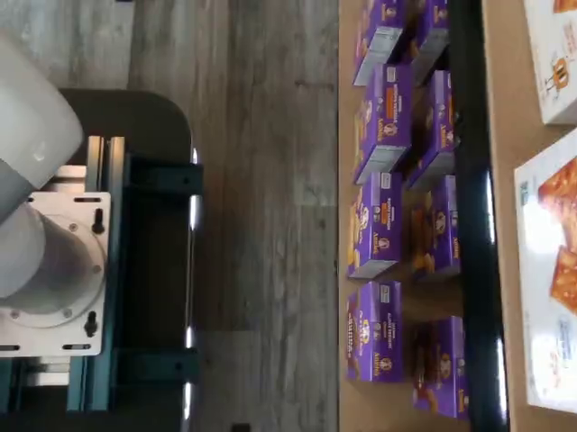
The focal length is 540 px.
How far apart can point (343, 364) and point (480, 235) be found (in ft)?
2.052

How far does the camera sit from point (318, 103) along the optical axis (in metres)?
1.147

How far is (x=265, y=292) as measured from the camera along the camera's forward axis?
1.037m

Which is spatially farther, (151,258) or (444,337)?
(444,337)

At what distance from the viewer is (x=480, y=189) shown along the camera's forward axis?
0.376m

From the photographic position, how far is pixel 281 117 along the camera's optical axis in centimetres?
113.1

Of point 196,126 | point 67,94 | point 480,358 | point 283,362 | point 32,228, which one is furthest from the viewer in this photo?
point 196,126

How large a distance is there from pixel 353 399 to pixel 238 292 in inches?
11.31

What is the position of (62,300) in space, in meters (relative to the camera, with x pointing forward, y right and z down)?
(0.586, -0.250, 0.080)

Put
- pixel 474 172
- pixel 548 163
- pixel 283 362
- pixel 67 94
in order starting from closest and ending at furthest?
pixel 548 163 < pixel 474 172 < pixel 67 94 < pixel 283 362

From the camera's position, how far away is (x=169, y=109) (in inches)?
29.84

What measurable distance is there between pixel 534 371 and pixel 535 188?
10.3cm

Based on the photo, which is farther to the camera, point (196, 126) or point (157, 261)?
point (196, 126)

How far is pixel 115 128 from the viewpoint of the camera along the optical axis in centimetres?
74.4

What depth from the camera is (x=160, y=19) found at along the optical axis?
1164mm

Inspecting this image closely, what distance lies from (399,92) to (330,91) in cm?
32.3

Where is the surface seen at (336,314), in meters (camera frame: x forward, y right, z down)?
(1.003, 0.075, 0.164)

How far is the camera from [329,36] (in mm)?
1188

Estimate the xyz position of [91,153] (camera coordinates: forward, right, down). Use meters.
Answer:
(0.668, -0.250, -0.089)

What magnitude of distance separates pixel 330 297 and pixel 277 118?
386mm

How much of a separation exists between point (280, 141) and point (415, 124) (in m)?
0.285

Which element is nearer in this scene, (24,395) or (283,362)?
(24,395)

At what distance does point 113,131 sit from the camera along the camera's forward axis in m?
0.743
